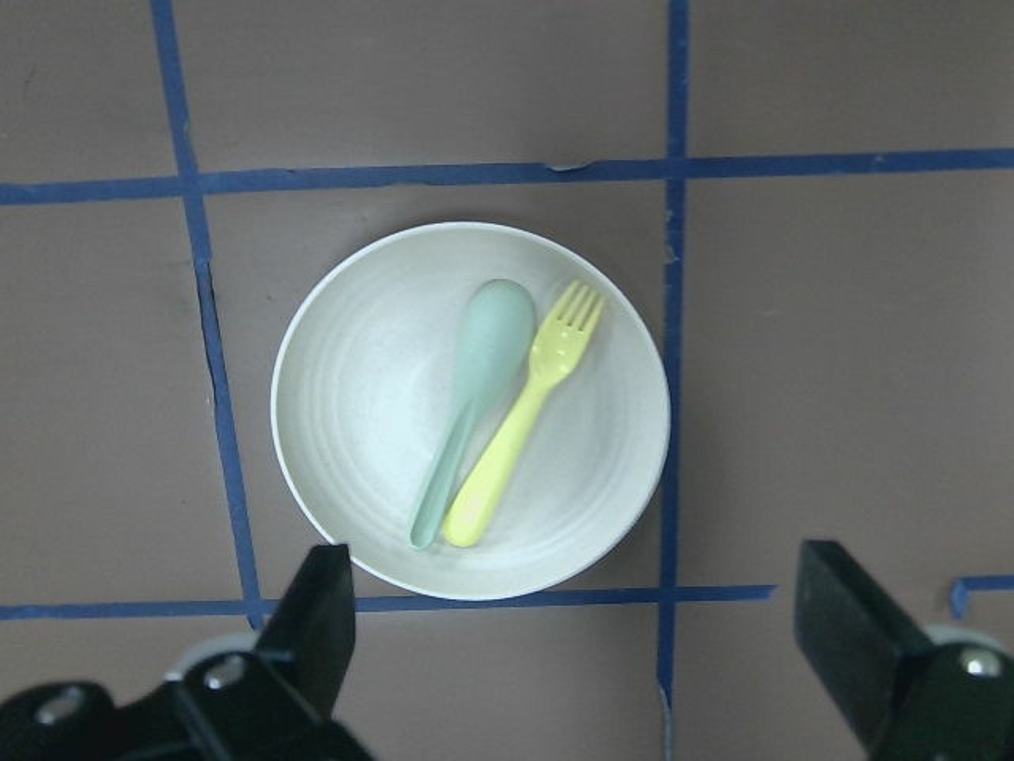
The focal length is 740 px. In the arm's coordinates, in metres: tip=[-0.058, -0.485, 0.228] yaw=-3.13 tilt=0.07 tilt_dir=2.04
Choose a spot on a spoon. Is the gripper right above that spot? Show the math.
Spoon: pixel (498, 321)
Going straight down, the gripper lands at: (538, 337)
Offset right in the picture: about -0.020 m
Offset up in the picture: about 0.009 m
Picture right, in the arm's axes = (cos(yaw), sin(yaw)) = (cos(-3.13), sin(-3.13)) = (-1.000, -0.012)
Picture up, in the arm's axes = (-sin(yaw), cos(yaw)) = (0.012, -1.000)
Move = offset right * picture right + offset up * picture up = -0.020 * (-1.000, -0.012) + 0.009 * (0.012, -1.000) = (0.020, -0.009) m
Goal = tip + move = (-0.058, -0.485) + (0.020, -0.009) = (-0.038, -0.494) m
Distance to move = sqrt(0.020^2 + (-0.009)^2) = 0.022 m
Lined up (within 0.02 m)? 0.022 >= 0.02, so no
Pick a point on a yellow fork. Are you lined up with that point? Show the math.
Yellow fork: pixel (567, 325)
Going straight down, the gripper lands at: (538, 337)
Offset right in the picture: about 0.014 m
Offset up in the picture: about 0.006 m
Picture right, in the arm's axes = (cos(yaw), sin(yaw)) = (cos(-3.13), sin(-3.13)) = (-1.000, -0.012)
Picture up, in the arm's axes = (-sin(yaw), cos(yaw)) = (0.012, -1.000)
Move = offset right * picture right + offset up * picture up = 0.014 * (-1.000, -0.012) + 0.006 * (0.012, -1.000) = (-0.014, -0.006) m
Goal = tip + move = (-0.058, -0.485) + (-0.014, -0.006) = (-0.072, -0.491) m
Distance to move = sqrt((-0.014)^2 + (-0.006)^2) = 0.015 m
Lined up (within 0.02 m)? 0.015 < 0.02, so yes
